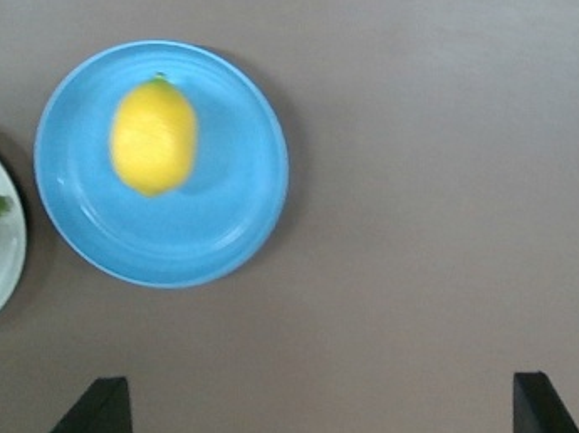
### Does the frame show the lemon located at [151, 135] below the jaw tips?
No.

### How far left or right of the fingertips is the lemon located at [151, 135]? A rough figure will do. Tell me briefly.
Just about 14 centimeters left.

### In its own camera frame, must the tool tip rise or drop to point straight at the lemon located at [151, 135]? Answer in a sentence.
It has to go up to point at the lemon located at [151, 135].

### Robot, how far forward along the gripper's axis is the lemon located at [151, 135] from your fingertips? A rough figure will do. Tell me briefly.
31 centimeters more.

